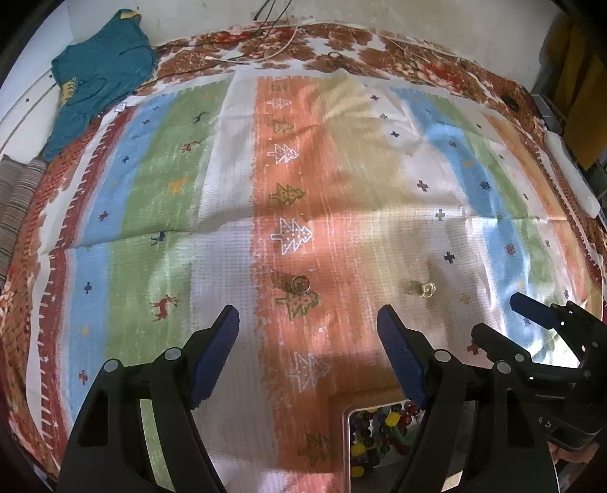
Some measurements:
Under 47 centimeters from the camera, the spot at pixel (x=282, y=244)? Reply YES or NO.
YES

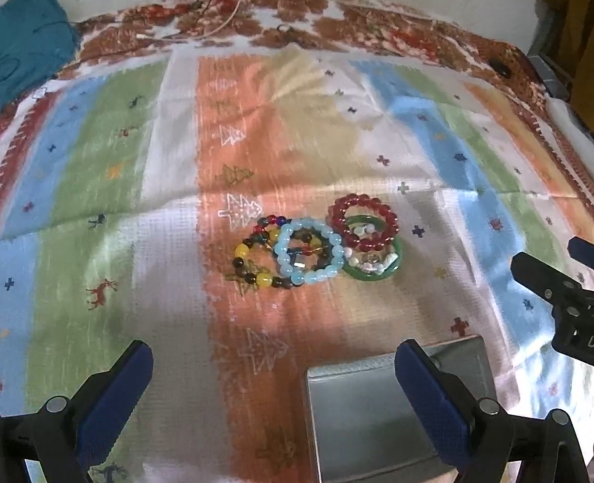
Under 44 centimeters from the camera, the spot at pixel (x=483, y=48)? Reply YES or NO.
NO

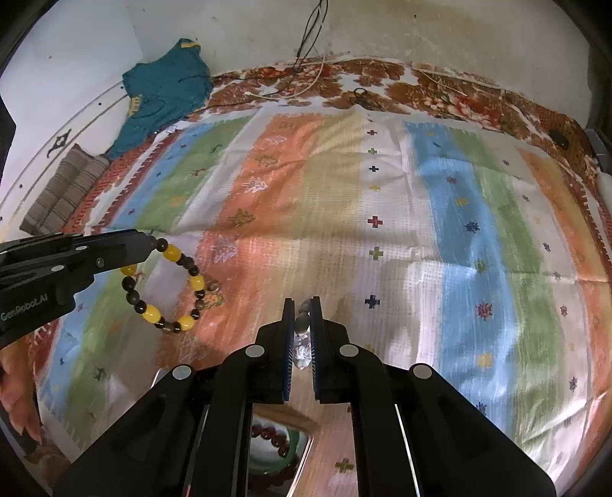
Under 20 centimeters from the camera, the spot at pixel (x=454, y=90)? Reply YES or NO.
NO

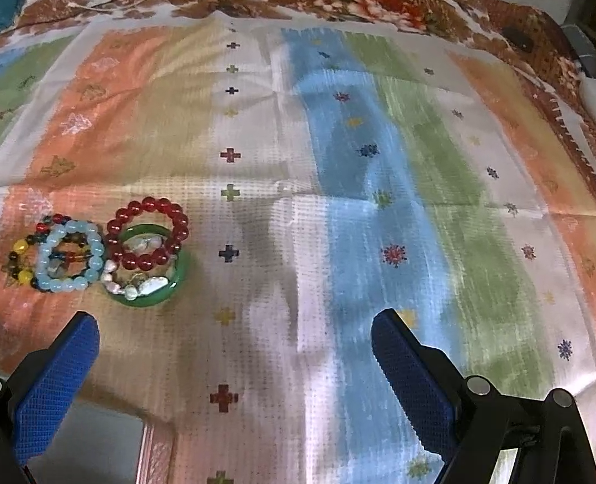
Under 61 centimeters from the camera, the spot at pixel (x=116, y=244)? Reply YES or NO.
YES

